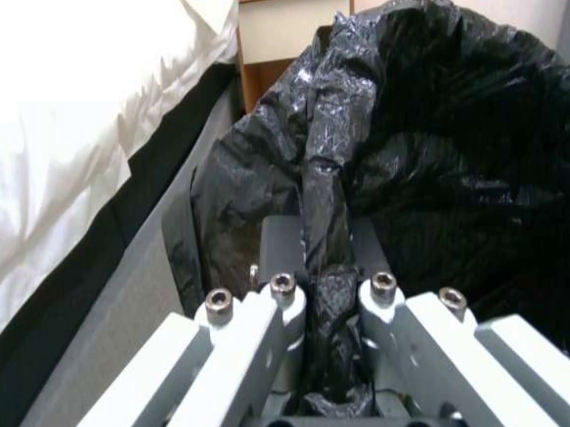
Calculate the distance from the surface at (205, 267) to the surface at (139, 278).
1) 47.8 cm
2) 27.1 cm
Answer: 1
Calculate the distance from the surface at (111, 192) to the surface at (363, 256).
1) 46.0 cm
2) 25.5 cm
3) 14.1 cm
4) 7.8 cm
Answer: 1
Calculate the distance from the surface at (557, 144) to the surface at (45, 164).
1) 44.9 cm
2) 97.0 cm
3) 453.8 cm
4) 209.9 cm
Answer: 1
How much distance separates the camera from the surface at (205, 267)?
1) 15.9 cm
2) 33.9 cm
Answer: 1
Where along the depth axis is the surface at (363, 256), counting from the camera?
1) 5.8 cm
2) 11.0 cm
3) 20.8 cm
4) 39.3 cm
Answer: 2
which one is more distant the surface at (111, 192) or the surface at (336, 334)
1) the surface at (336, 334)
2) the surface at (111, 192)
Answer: 2
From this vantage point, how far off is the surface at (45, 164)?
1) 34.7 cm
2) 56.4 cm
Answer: 1
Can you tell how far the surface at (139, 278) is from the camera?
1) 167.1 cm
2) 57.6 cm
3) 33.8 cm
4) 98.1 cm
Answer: 2
